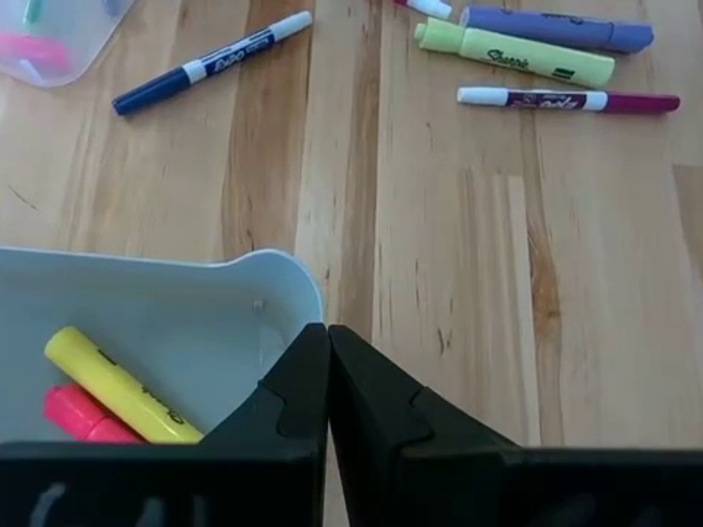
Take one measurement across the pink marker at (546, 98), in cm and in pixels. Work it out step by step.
Actual size ≈ 13.8 cm
Endpoints: (457, 94), (678, 106)
Apparent size = √((678 − 457)² + (106 − 94)²) = 221 px
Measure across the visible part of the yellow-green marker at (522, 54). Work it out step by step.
Actual size ≈ 12.2 cm
Endpoints: (417, 31), (611, 74)
Apparent size = √((611 − 417)² + (74 − 31)²) = 199 px
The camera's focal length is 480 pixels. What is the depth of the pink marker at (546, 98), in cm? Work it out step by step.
Distance from the camera = focal length × actual size / apparent size = 480 × 13.8 / 221 = 30.0 cm
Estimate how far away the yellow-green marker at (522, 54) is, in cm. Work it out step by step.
Distance from the camera = focal length × actual size / apparent size = 480 × 12.2 / 199 = 29.4 cm
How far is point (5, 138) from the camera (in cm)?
27.3
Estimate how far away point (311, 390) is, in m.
0.07
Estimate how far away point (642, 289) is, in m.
0.26
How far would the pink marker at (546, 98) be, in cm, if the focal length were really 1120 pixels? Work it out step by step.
Distance from the camera = focal length × actual size / apparent size = 1120 × 13.8 / 221 = 69.9 cm
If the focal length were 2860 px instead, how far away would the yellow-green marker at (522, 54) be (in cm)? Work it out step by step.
Distance from the camera = focal length × actual size / apparent size = 2860 × 12.2 / 199 = 175.3 cm
